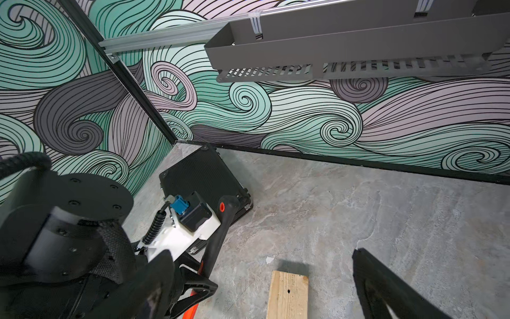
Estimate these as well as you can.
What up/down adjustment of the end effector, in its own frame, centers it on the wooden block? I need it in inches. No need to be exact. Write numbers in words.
Twelve inches down
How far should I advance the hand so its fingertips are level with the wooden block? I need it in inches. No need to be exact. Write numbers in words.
Five inches
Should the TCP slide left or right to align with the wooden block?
Right
